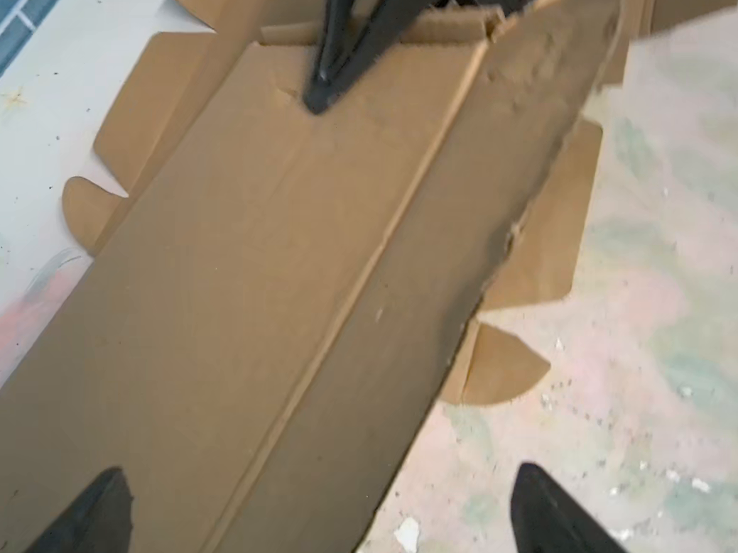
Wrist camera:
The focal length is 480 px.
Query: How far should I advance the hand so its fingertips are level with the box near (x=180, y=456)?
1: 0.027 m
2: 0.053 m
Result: 2
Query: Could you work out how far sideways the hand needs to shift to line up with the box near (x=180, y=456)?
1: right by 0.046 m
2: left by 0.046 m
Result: 2
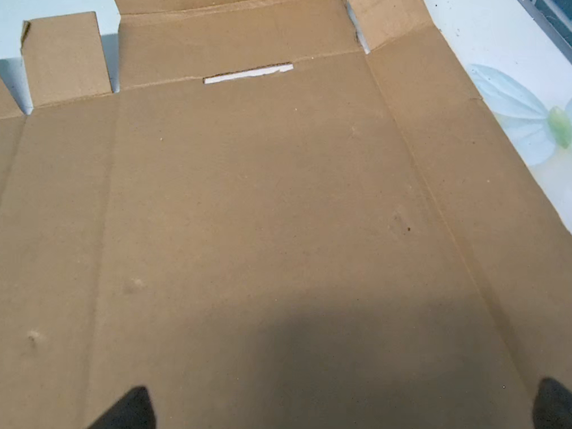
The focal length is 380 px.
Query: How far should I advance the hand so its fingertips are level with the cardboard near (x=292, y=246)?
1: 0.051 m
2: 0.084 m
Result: 2
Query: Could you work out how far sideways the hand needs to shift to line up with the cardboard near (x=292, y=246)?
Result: left by 0.019 m
